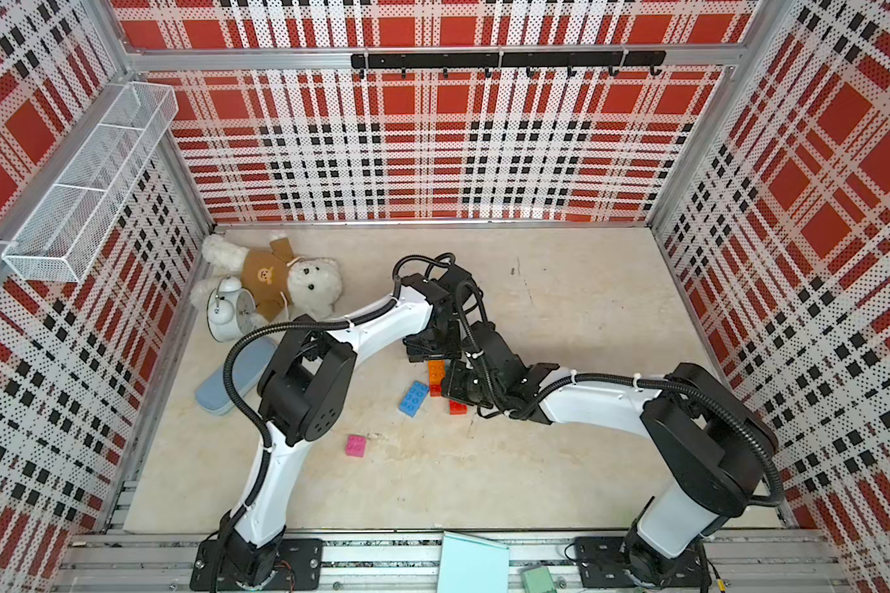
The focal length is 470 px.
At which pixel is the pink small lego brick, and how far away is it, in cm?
(355, 444), 86.2 cm
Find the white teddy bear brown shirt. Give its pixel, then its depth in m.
(282, 285), 1.029 m
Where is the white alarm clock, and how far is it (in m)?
(230, 313), 0.928 m
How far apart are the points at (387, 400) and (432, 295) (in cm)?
32.3
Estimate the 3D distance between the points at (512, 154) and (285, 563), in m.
0.943
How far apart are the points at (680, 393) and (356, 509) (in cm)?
55.9
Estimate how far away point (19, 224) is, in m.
0.648
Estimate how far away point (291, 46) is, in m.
0.910
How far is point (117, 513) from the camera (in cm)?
81.7
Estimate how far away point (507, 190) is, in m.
1.233
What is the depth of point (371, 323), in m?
0.606
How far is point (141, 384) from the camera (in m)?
0.987
